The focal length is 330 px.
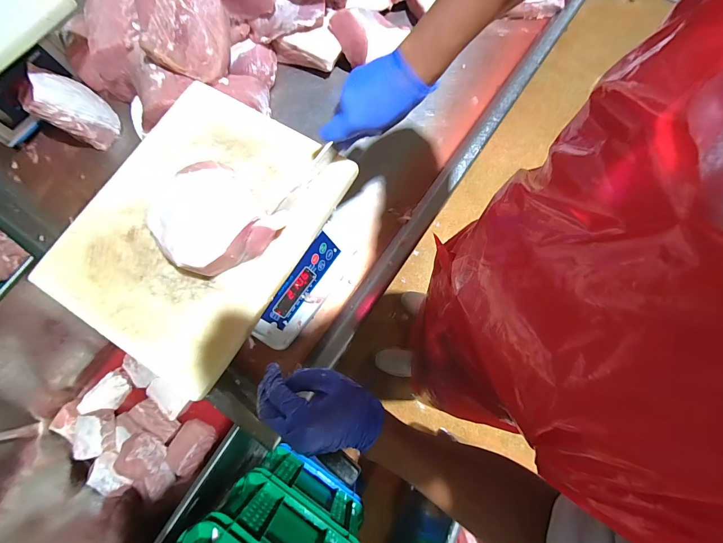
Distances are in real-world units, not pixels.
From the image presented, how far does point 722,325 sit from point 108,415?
58.92 inches

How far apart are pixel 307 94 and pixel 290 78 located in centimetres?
5.4

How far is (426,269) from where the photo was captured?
58.76 inches

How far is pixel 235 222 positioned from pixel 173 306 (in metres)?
0.14

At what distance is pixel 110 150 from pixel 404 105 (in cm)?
68.1

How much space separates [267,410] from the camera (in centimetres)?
33.1

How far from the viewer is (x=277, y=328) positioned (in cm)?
52.0

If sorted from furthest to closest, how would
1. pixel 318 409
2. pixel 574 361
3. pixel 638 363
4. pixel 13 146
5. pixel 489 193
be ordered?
pixel 489 193 → pixel 13 146 → pixel 318 409 → pixel 574 361 → pixel 638 363

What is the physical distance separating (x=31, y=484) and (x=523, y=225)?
1.46 m

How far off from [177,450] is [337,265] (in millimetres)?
969

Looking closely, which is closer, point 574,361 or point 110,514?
point 574,361

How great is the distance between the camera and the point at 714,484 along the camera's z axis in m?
0.12

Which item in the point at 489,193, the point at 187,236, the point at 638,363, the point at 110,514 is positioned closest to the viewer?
the point at 638,363

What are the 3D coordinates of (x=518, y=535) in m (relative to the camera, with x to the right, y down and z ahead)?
(0.147, 0.247, 0.305)

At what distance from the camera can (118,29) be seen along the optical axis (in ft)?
2.07

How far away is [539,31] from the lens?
0.79 meters

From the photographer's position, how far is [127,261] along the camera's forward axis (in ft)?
1.49

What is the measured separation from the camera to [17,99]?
2.125 feet

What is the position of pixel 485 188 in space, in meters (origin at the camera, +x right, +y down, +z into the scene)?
(0.613, -0.410, 1.610)

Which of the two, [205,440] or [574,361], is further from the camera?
[205,440]

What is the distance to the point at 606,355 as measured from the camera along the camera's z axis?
0.516 ft

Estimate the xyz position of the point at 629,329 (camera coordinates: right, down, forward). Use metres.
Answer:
(0.126, 0.027, 0.154)
